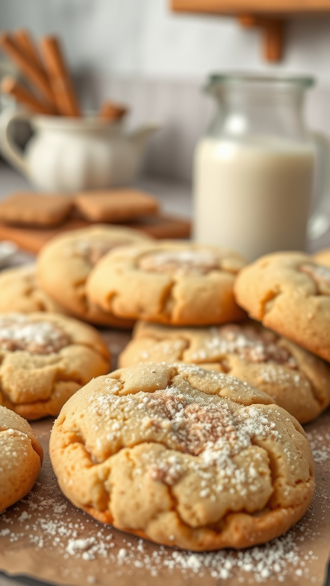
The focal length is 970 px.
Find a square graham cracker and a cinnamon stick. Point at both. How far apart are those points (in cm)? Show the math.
Square graham cracker: pixel (116, 205), depth ≈ 68.8 cm
Cinnamon stick: pixel (59, 76), depth ≈ 79.2 cm
Offset across the image ≈ 12.5 cm
Depth offset = 79.2 - 68.8 = 10.4 cm
Straight-line distance = sqrt(offset across the image^2 + depth offset^2) = sqrt(12.5^2 + 10.4^2) = 16.3 cm
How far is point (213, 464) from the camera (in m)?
0.39
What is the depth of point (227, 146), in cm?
59.0
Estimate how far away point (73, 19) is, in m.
1.00
